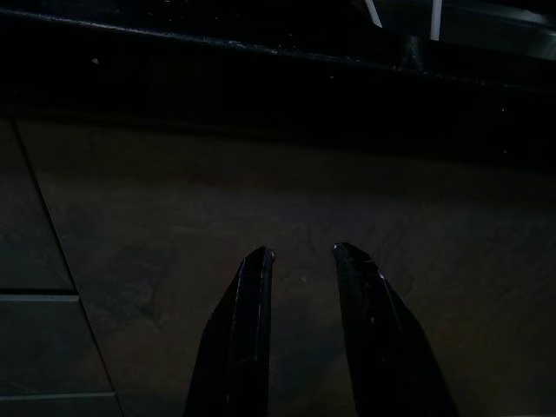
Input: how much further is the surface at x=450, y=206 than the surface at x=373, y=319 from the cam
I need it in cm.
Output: roughly 22.4 cm
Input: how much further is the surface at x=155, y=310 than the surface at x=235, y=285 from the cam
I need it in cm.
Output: roughly 27.2 cm
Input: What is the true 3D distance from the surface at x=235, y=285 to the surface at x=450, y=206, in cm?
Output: roughly 26.6 cm
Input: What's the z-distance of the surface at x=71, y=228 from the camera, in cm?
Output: roughly 27.4 cm
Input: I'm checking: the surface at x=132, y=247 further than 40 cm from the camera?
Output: nope
